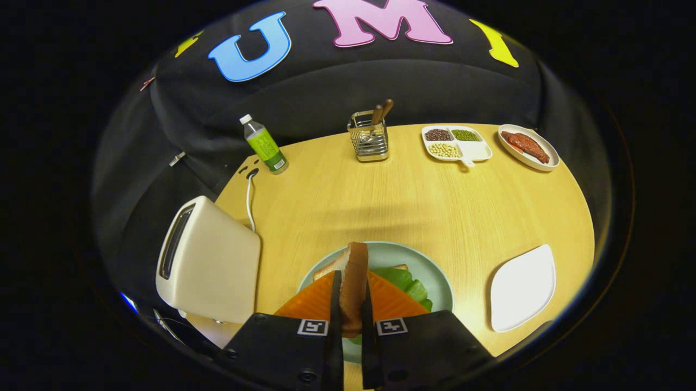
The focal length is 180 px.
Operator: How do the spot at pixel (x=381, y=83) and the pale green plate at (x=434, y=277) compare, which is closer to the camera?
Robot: The pale green plate at (x=434, y=277)
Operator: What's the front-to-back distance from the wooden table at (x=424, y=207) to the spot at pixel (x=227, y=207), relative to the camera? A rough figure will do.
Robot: 0.17m
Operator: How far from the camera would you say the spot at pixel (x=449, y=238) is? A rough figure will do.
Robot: 0.23m
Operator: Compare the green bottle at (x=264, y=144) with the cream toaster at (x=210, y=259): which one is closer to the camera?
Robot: The cream toaster
